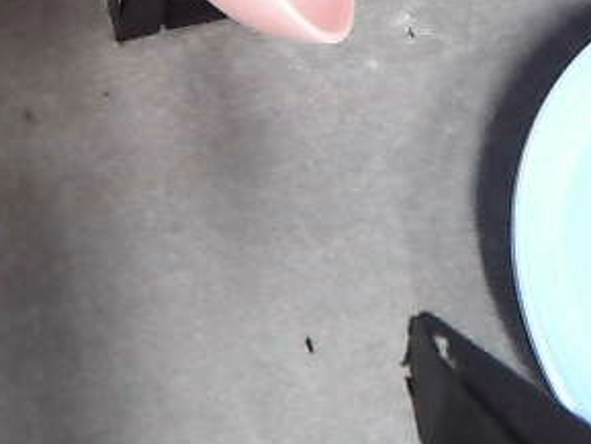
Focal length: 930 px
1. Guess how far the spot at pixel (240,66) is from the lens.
around 13.1 inches
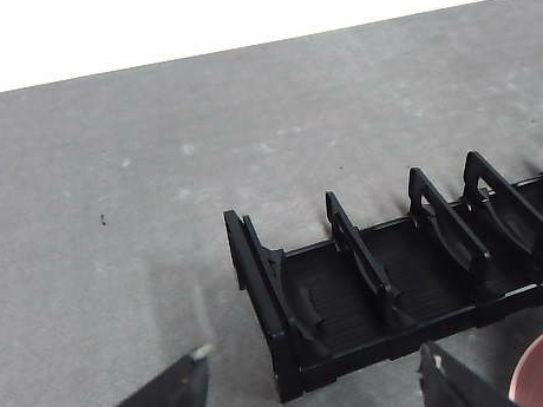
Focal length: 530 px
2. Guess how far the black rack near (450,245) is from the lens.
around 16.2 inches
